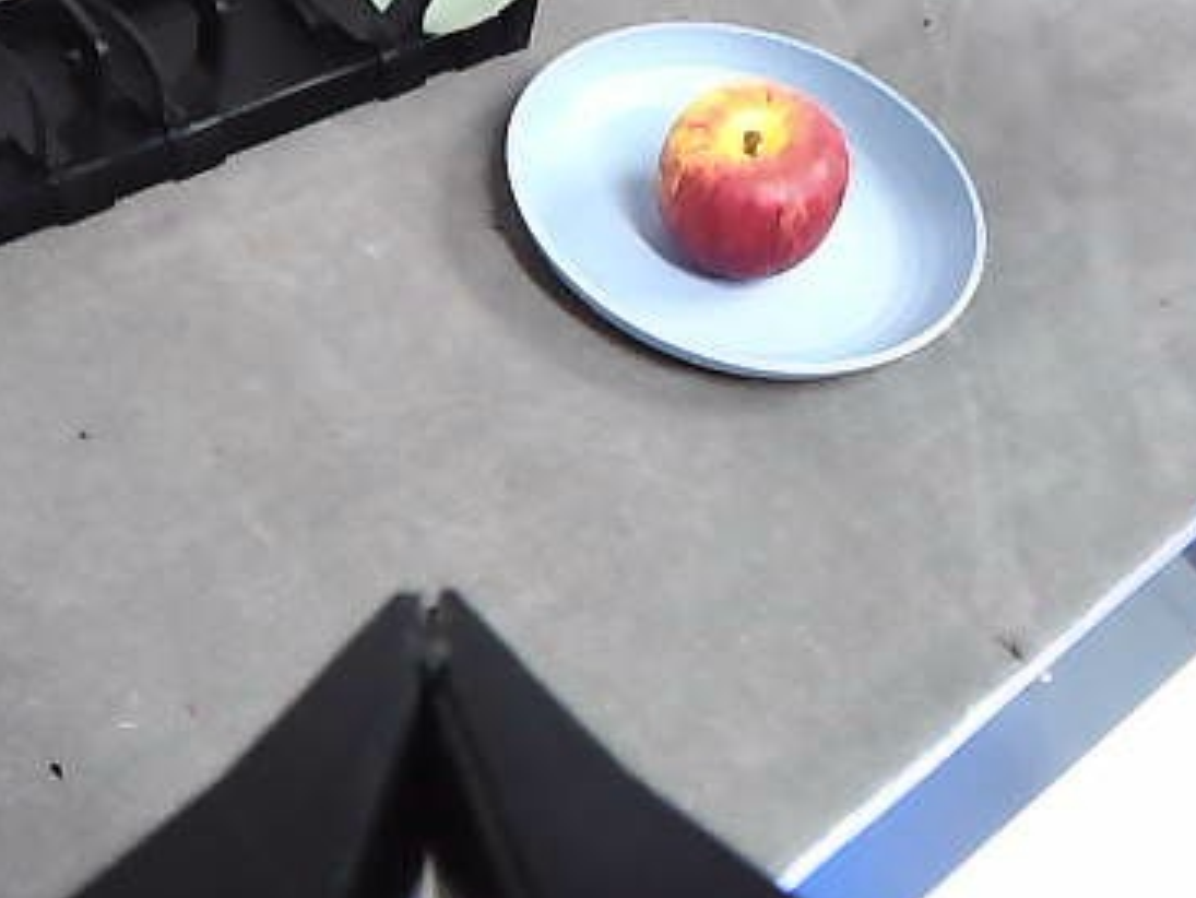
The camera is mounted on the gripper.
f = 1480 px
plate pixel = (892, 253)
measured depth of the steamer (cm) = Steamer not visible
can see the rack = True
